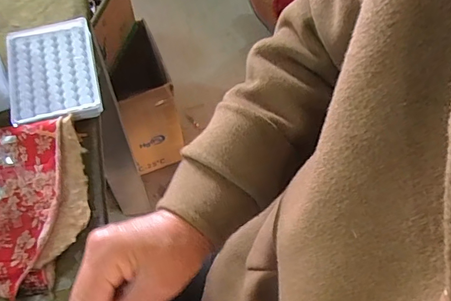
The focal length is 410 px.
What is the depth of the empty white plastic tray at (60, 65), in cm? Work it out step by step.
Edge pixels: (65, 21), (77, 120)
True size ≈ 10.9 cm
Size in the image = sqrt((77 - 65)^2 + (120 - 21)^2) = 100 px
Depth = focal length * true size / size in the image = 410 * 10.9 / 100 = 44.7 cm
